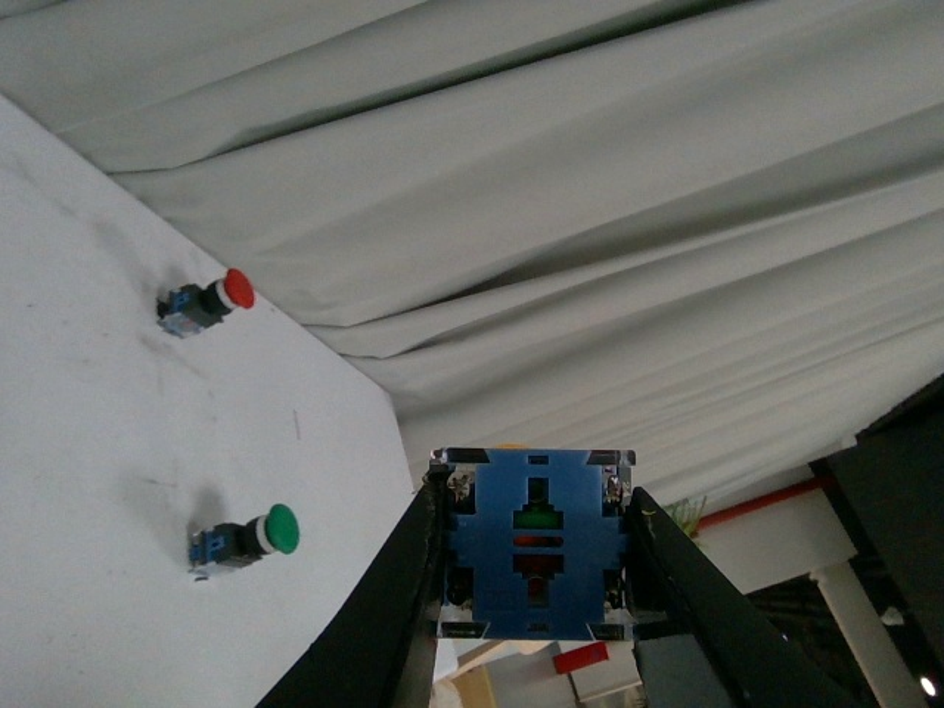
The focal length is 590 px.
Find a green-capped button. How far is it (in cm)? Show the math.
Location: (280, 524)
Endpoints: (282, 505), (282, 552)
Size in the image = 552 - 505 = 47 px
Actual size: about 3.4 cm
Depth = focal length * actual size / size in the image = 590 * 3.4 / 47 = 42.7 cm
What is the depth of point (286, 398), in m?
0.666
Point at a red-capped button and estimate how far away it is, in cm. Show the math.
Location: (238, 286)
Endpoints: (226, 275), (253, 302)
Size in the image = sqrt((253 - 226)^2 + (302 - 275)^2) = 38 px
Actual size: about 3.2 cm
Depth = focal length * actual size / size in the image = 590 * 3.2 / 38 = 49.7 cm
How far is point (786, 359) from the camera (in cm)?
130.1
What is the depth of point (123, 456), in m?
0.405
